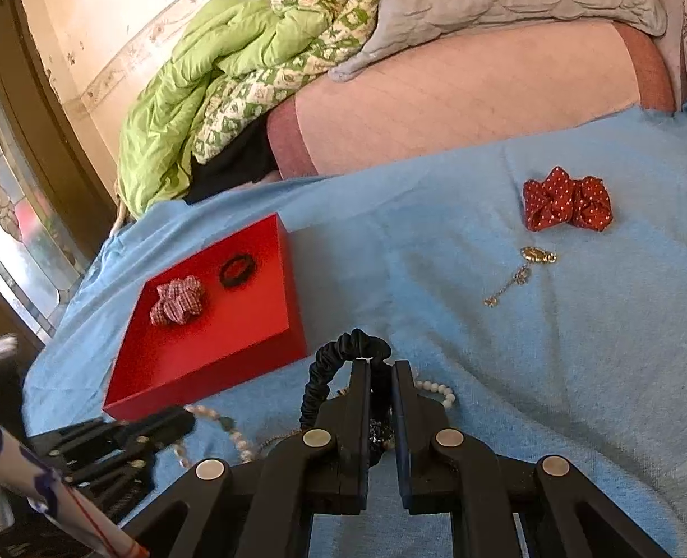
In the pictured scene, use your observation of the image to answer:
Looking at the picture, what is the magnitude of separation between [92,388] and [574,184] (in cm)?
62.2

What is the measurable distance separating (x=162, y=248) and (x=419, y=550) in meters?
0.636

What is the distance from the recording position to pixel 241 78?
64.8 centimetres

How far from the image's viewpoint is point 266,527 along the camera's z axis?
0.052 metres

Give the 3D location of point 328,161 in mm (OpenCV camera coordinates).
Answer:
(-30, -217, 612)

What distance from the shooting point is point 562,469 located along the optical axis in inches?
2.34

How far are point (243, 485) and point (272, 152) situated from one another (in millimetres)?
724

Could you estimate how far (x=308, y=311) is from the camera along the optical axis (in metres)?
0.331

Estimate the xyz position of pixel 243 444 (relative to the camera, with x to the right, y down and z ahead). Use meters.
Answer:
(-0.078, 0.125, 0.233)

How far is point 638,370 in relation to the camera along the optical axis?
150mm

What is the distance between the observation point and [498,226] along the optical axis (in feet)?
1.026

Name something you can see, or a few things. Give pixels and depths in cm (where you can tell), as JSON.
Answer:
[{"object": "green quilt", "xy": [202, 79], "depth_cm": 64.6}, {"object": "red dotted scrunchie", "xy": [567, 205], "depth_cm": 25.2}, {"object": "checked scrunchie", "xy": [180, 306], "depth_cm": 38.1}, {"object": "black scrunchie", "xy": [345, 345], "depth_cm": 12.8}, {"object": "red tray", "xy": [247, 337]}, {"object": "gold pendant", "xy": [522, 275], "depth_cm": 25.6}]

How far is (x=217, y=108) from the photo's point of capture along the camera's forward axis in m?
0.661

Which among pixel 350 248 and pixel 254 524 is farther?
pixel 350 248

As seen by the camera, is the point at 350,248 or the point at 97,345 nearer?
the point at 350,248

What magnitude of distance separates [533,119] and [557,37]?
0.549 feet

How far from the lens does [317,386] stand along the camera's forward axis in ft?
0.454

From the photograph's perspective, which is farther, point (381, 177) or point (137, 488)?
point (381, 177)
